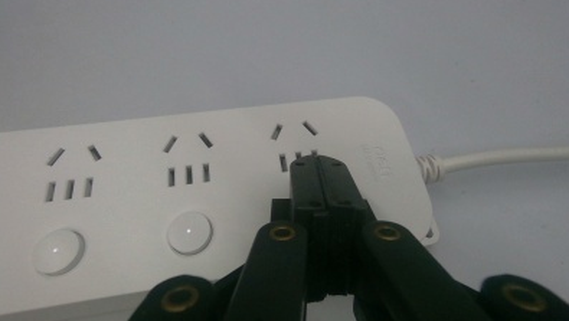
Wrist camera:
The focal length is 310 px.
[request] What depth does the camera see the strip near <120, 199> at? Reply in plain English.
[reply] 0.110 meters, roughly.
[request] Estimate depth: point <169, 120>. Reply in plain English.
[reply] 0.127 meters from the camera.
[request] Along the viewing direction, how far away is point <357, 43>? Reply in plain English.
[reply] 0.199 meters.
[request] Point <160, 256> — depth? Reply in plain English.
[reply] It's 0.102 meters away.
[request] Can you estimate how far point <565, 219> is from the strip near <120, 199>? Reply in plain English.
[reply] I get 0.198 meters.
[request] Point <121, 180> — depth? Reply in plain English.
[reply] Looks like 0.114 meters.
